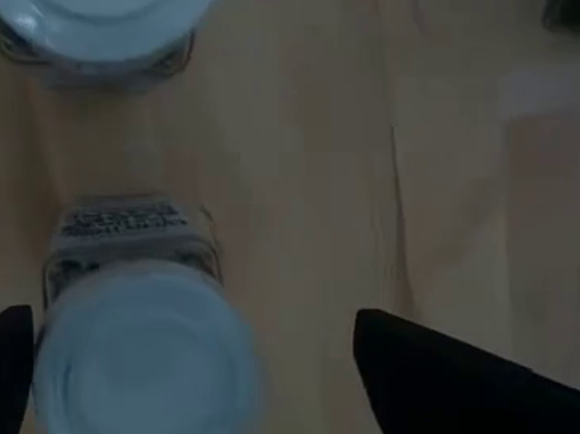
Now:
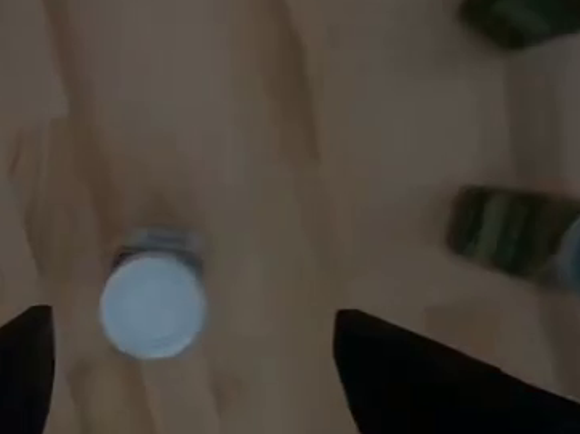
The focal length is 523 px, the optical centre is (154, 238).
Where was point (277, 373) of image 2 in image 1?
[288, 237]
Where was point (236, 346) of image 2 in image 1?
[223, 192]
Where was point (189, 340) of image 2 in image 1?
[202, 16]
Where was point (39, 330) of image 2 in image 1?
on the gripper
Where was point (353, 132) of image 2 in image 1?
out of view
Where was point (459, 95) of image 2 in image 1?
out of view
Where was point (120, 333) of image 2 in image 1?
out of view
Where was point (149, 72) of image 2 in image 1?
out of view
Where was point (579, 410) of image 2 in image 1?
on the gripper
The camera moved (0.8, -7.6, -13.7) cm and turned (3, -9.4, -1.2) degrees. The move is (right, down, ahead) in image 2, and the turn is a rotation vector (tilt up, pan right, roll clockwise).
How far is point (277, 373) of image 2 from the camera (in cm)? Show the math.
Match in image 1: (288, 237)
Lens distortion: small
With the camera's turn undone = (288, 237) rotated by (-3, 9.4, 1.2) degrees = (384, 269)
Shift in x = 384 - 277 = 107 px
Pixels from centre = 384 - 154 = 230 px
Depth = (focal length * move right - pixels from centre * move ahead) / shift = (523 * 0.8 - 230 * (-13.7)) / 107 = (418.4 - (-3151)) / 107 = 3569.4 / 107 = 33.4 cm
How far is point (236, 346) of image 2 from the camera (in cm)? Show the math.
Match in image 1: (223, 192)
Lens distortion: small
With the camera's turn undone = (223, 192) rotated by (-3, 9.4, 1.2) degrees = (313, 221)
Shift in y = 221 - 346 = -125 px
Pixels from centre = 221 - 238 = -17 px
Depth = (focal length * move down - pixels from centre * move ahead) / shift = (523 * (-7.6) - (-17) * (-13.7)) / (-125) = (-3974.8 - 232.9) / (-125) = -4207.7 / (-125) = 33.7 cm
